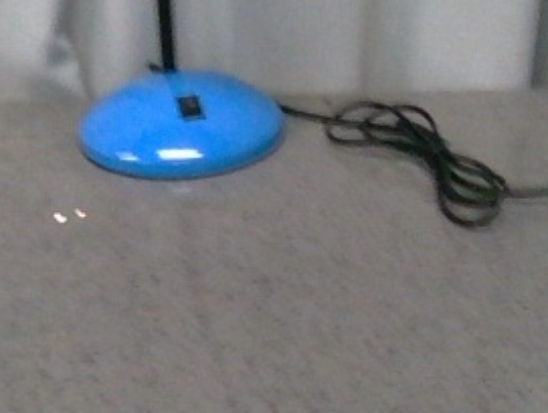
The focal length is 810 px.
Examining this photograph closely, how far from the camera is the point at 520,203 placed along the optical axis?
1.582 ft

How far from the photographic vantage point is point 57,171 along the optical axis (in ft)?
1.75

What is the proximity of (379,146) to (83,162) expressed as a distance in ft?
0.66

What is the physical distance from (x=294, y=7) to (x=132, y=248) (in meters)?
0.26

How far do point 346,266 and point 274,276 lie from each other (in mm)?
40

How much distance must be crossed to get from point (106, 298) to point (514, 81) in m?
0.40

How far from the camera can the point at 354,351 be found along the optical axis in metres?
0.36

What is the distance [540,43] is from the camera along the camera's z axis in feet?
2.16

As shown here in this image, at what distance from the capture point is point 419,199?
0.49m

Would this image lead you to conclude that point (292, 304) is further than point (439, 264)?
No

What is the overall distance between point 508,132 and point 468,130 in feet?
0.09

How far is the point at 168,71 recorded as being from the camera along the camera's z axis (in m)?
0.58

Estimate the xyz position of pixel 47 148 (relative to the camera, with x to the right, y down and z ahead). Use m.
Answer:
(-0.159, -0.040, 0.566)

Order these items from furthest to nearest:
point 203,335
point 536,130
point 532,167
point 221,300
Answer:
point 536,130 → point 532,167 → point 221,300 → point 203,335

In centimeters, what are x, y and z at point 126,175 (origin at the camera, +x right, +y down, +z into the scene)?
(-9.6, -2.0, 52.6)

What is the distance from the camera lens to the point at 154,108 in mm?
539

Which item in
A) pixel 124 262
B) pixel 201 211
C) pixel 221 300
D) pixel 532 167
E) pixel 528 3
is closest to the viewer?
pixel 221 300

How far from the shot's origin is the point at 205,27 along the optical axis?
24.04 inches

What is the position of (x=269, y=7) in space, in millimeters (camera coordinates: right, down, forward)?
(-3, -147, 610)

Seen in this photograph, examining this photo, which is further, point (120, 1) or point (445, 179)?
point (120, 1)

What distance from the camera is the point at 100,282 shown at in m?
0.42

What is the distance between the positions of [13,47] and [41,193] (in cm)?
15.8

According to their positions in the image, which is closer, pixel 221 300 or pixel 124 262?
pixel 221 300
